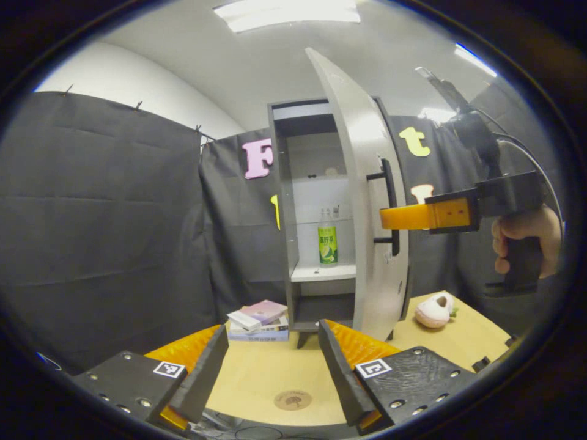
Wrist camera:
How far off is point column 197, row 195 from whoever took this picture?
124.4 centimetres
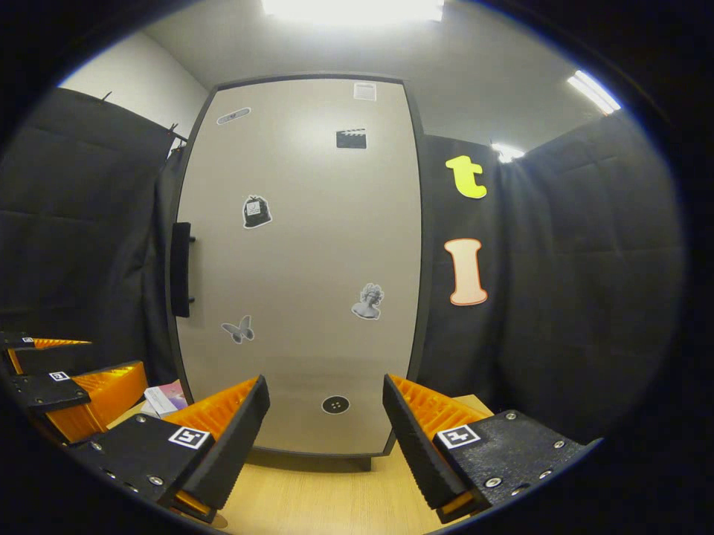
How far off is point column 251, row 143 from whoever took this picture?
28.8 centimetres
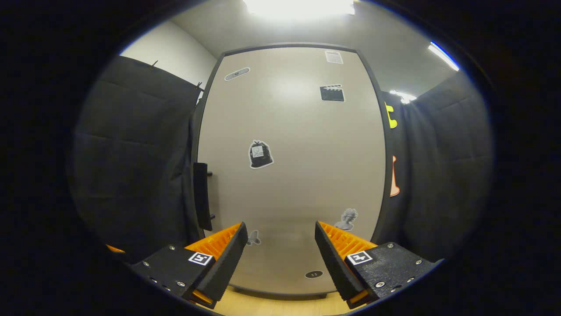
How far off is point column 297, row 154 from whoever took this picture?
22.0 centimetres
